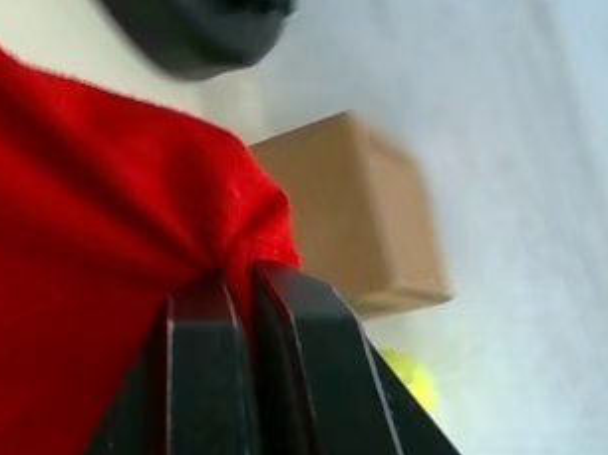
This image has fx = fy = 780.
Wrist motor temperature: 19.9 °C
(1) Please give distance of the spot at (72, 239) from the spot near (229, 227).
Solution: Between the spot at (72, 239) and the spot near (229, 227), the distance is 21 millimetres.
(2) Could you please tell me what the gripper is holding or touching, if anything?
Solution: The gripper appears to be holding a piece of red fabric.
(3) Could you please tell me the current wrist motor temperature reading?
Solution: The wrist motor temperature reading is 19.9 °C.
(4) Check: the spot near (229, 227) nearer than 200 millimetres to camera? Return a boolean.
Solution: True
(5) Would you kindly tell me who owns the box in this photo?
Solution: I'm sorry, but I can't tell who owns the box from a photo.
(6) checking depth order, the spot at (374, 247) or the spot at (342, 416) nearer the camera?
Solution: Between the spot at (374, 247) and the spot at (342, 416), the lens is nearest to the spot at (342, 416).
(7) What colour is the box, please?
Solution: The box is light brown.
